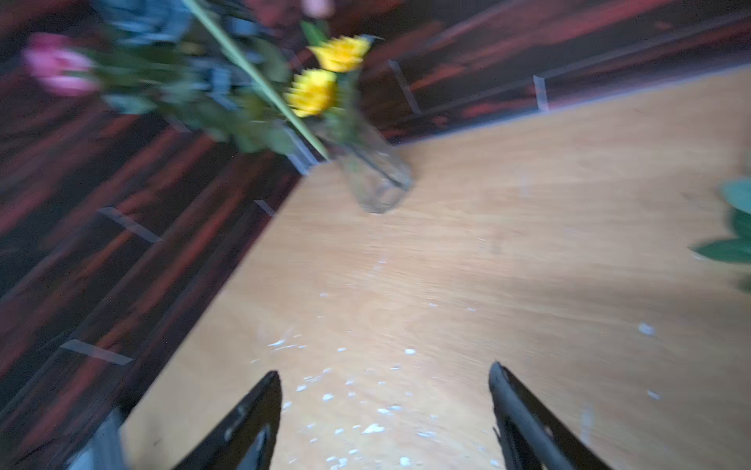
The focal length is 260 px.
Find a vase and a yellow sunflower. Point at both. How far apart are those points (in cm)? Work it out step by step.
Vase: at (376, 173), depth ≈ 44.4 cm
Yellow sunflower: at (311, 95), depth ≈ 36.0 cm
Difference across the image ≈ 12.2 cm
Depth difference = 44.4 - 36.0 = 8.4 cm
Distance = √(difference across the image² + depth difference²) = √(12.2² + 8.4²) = 14.8 cm
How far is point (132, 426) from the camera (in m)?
0.489
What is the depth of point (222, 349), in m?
0.486
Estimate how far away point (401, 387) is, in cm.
27.9
